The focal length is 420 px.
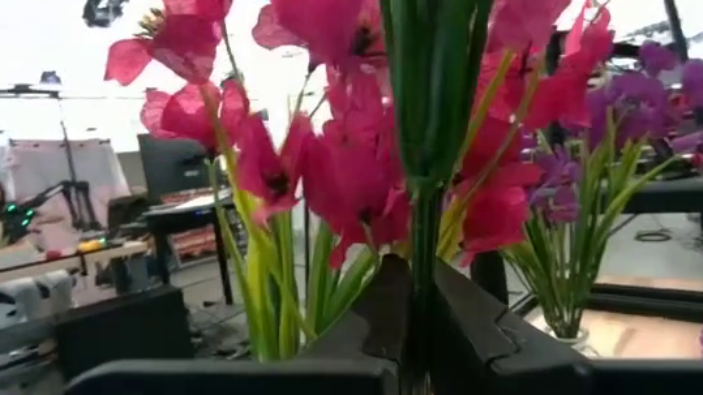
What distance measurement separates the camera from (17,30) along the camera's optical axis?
3189 millimetres

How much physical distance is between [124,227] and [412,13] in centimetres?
327.1

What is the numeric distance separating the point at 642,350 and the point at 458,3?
0.572 m

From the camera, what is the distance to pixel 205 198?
310.6 cm

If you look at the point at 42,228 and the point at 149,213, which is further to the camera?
the point at 149,213

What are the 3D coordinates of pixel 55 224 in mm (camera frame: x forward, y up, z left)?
(2642, -166, 1785)

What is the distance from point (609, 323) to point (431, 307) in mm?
615

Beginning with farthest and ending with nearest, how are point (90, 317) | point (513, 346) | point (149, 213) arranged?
point (149, 213)
point (90, 317)
point (513, 346)

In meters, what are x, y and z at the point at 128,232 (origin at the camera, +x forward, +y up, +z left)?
(2.931, -0.238, 1.500)

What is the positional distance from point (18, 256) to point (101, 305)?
512 mm

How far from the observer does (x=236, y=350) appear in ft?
9.127

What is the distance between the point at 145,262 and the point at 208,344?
69.4 centimetres

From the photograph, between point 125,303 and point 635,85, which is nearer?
point 635,85

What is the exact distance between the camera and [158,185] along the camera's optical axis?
2917 millimetres

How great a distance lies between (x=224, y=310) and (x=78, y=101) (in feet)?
6.524

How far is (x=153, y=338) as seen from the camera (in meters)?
2.293

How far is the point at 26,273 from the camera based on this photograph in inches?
86.33

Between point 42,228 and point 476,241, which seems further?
point 42,228

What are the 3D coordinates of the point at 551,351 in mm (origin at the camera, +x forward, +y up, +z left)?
(59, -22, -29)

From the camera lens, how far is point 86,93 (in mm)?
3421

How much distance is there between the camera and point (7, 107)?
309.2 cm

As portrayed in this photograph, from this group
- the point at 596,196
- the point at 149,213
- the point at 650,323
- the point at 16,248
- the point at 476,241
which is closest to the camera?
the point at 476,241

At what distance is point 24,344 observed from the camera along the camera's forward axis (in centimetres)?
224.9
